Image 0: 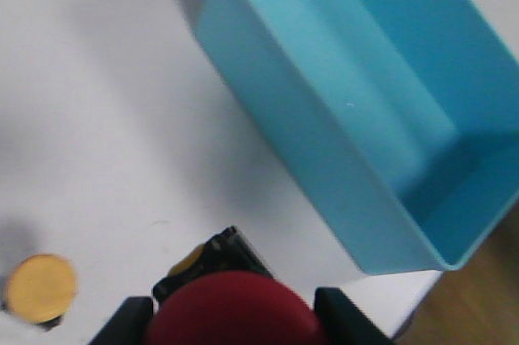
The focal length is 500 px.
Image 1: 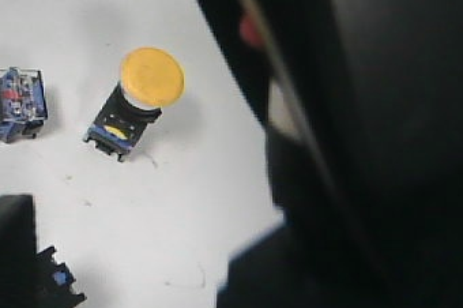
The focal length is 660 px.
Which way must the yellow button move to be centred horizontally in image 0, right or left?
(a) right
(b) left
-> a
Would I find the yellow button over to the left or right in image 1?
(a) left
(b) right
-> a
